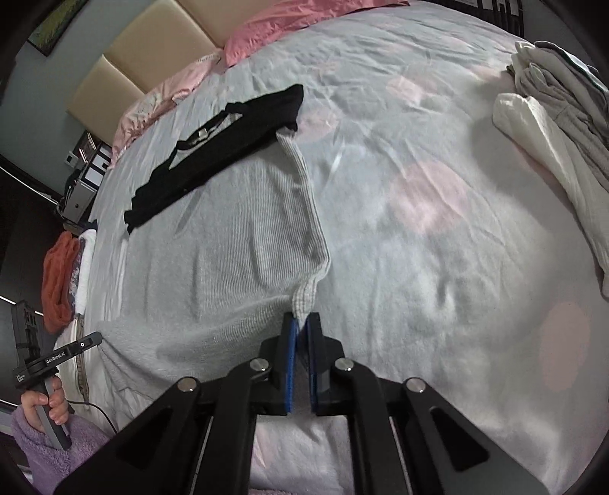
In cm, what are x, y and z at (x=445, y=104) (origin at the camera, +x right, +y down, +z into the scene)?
(16.8, -17.8, 19.1)

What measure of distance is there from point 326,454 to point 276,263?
0.583 ft

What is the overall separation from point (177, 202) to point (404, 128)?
0.347 m

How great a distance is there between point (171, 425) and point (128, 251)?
18.14 inches

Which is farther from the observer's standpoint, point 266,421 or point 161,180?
point 161,180

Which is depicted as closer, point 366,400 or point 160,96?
point 366,400

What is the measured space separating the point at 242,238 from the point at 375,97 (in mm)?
243

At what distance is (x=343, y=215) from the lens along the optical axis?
20.1 centimetres

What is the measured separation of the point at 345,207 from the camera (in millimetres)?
202

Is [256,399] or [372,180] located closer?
[256,399]

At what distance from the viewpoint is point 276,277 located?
0.211m

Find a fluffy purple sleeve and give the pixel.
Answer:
[50, 453]

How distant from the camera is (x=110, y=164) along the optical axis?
0.809m

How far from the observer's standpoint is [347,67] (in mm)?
294

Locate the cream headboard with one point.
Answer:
(152,41)

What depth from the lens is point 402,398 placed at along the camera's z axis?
0.061 m

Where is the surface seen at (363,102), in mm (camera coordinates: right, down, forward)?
(79, -198, 244)

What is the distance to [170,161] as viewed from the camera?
41.1 cm

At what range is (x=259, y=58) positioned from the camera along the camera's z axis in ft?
1.592
